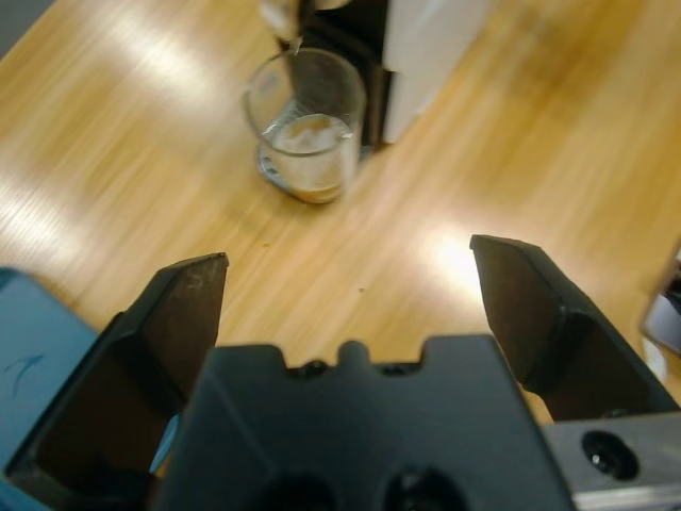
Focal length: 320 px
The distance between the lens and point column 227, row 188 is 301 mm.
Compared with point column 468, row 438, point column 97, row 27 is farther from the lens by 288 mm.
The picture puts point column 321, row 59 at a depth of 202 mm.
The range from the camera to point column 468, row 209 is 295 mm.
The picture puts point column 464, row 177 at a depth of 299 mm.
